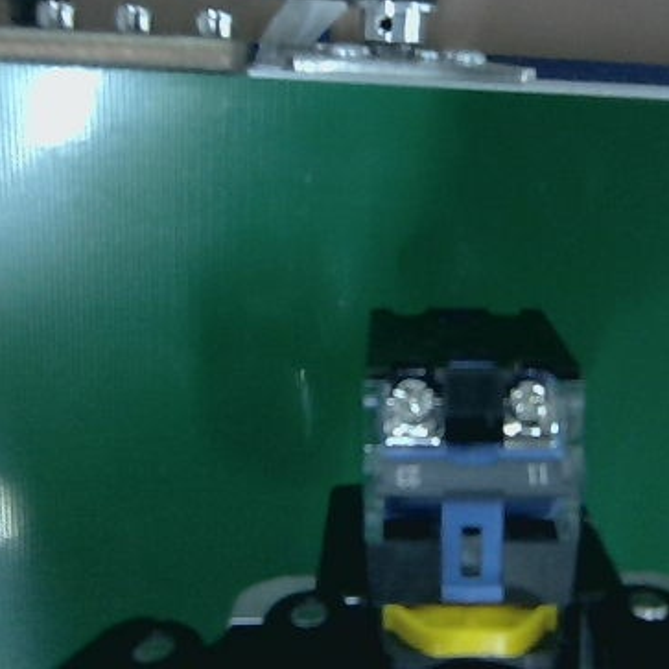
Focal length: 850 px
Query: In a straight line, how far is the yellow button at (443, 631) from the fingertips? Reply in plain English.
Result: 4.1 centimeters.
